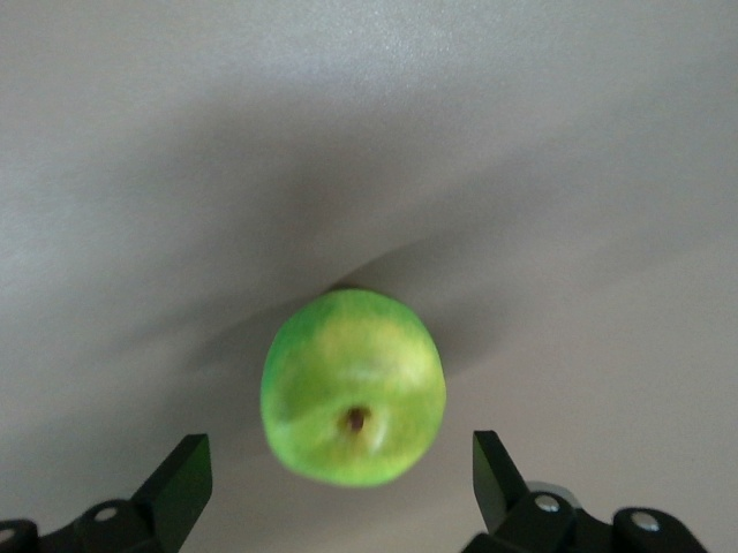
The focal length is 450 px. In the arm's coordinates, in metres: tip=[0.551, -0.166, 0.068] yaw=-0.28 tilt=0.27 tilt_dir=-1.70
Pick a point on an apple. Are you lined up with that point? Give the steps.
Apple: at (352, 387)
Going straight down, the gripper lands at: (342, 424)
Gap right in the image ≈ 0.004 m
Gap up in the image ≈ 0.017 m
Image right, in the arm's axes = (cos(yaw), sin(yaw)) = (cos(-0.28), sin(-0.28)) = (0.961, -0.276)
Image up, in the arm's axes = (-sin(yaw), cos(yaw)) = (0.276, 0.961)
Move = gap right × image right + gap up × image up = 0.004 × (0.961, -0.276) + 0.017 × (0.276, 0.961) = (0.009, 0.015) m
New position = tip + move = (0.551, -0.166) + (0.009, 0.015) = (0.560, -0.151) m
Distance to move = √(0.009² + 0.015²) = 0.017 m
Lined up (within 0.02 m)? 0.017 < 0.02, so yes
